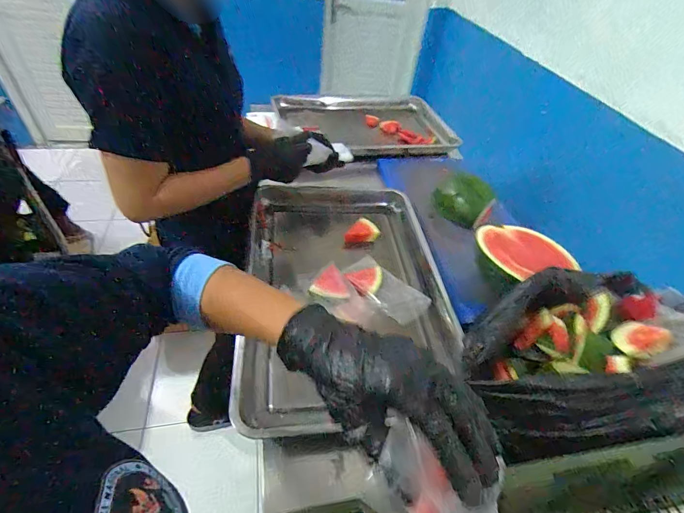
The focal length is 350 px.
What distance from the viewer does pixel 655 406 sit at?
0.409 meters

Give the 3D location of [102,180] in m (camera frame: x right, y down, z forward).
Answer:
(-0.409, -0.130, 0.601)

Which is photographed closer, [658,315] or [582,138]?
[658,315]

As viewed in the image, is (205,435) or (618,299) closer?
(618,299)

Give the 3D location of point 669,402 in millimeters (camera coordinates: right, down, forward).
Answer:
(377, 168, 404)

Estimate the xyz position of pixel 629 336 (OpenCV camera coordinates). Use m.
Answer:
(0.440, 0.122, 0.537)

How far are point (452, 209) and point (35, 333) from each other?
34.16 inches

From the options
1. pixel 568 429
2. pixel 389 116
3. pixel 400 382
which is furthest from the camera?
pixel 389 116

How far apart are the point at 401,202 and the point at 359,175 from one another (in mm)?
302

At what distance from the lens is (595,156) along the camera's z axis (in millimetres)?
1143

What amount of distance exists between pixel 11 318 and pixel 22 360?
35mm

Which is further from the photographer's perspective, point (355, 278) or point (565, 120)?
point (565, 120)

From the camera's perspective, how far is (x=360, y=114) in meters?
1.389

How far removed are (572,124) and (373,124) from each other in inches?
26.85

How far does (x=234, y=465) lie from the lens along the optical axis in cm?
119.2

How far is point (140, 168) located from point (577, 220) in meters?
1.276

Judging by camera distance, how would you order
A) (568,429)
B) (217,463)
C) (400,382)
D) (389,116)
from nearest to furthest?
(400,382) → (568,429) → (217,463) → (389,116)

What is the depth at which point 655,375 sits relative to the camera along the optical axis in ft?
1.333

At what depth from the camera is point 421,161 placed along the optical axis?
118.8 centimetres

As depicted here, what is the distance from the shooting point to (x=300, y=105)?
51.87 inches

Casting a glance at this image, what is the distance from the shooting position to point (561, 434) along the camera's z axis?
1.460 feet

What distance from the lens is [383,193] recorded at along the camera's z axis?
3.020 ft

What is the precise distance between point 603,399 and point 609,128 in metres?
0.994
